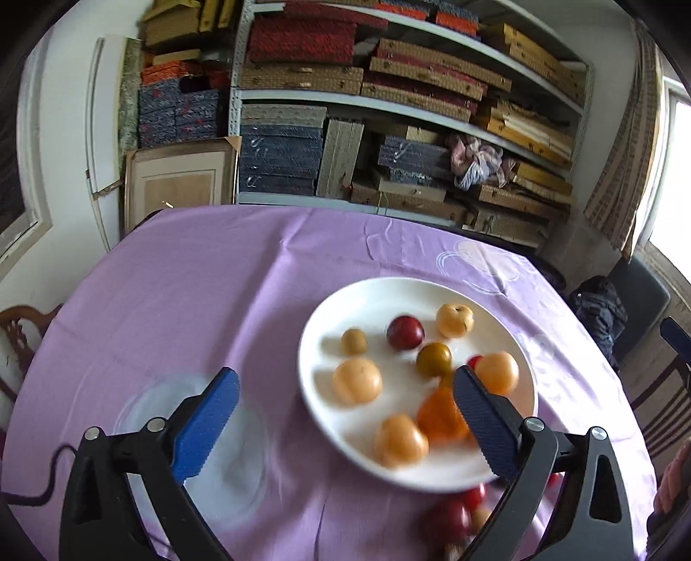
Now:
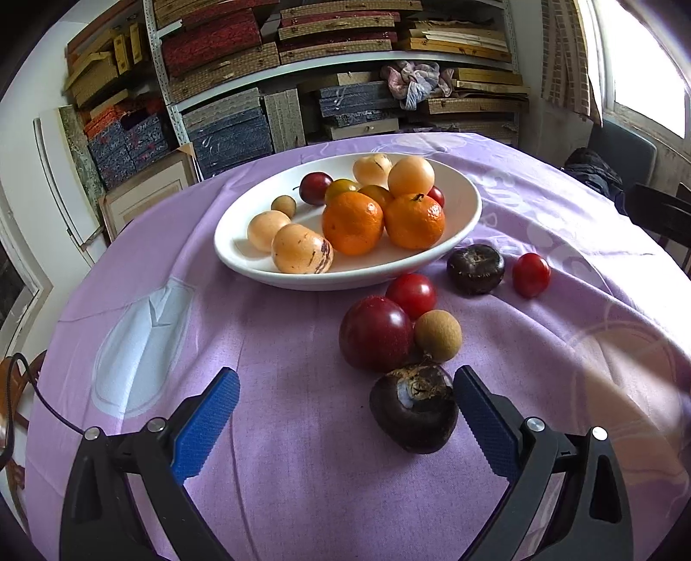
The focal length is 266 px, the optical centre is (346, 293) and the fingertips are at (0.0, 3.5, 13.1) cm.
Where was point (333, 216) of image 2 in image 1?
[437, 416]
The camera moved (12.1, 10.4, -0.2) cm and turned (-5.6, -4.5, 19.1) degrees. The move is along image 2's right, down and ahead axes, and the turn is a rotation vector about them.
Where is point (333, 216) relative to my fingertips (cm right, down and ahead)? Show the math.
Same point in image 1: (437, 416)
Lens distortion: too large to triangulate
Estimated depth ~ 18.6 cm
Right of the camera ~ -1.0 cm
Down from the camera ~ -5.6 cm
Offset = (right, down, depth) - fingertips = (-1.0, -5.6, 18.6) - (0.0, 3.5, 13.1) = (-1.0, -9.1, 5.5) cm
If I closed now, would that point be between the fingertips? no
